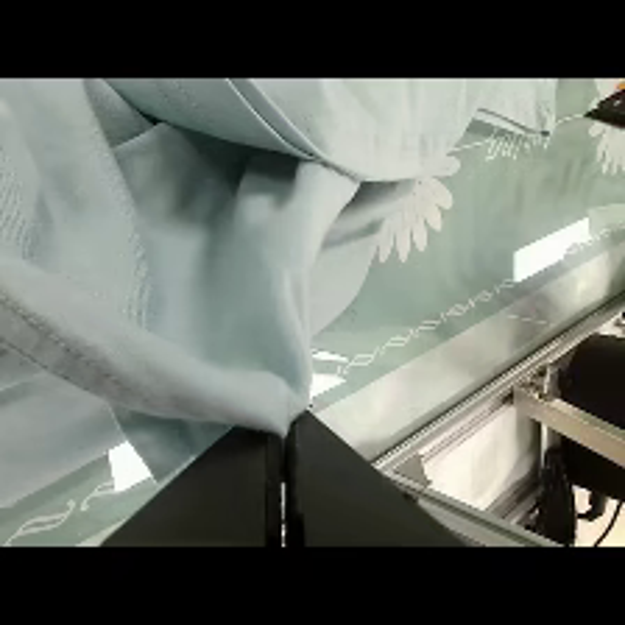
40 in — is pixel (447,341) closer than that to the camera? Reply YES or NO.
YES
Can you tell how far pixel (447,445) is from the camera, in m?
0.488
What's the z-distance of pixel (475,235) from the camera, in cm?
47.6
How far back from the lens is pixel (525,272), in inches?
21.0
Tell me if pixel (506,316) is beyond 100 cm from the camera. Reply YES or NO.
NO
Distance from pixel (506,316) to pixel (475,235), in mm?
83
